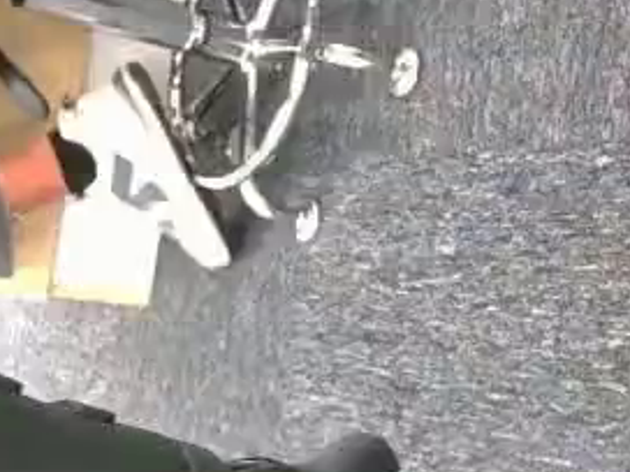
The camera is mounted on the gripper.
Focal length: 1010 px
Given 1.2 meters, is the surface at (536, 403) nearer the camera than that?
Answer: Yes
Given 2 meters, is the surface at (295, 336) nearer the camera than that?
Answer: Yes
Given 0.5 meters, is the surface at (566, 109) nearer the camera than that?
Answer: No
Given 2 meters, is the surface at (501, 91) nearer the camera than that?
Answer: Yes
Given 2.5 meters, is the surface at (318, 181) nearer the camera than that?
Answer: Yes
Given 0.5 meters, is the surface at (448, 167) nearer the camera than that?
Answer: No
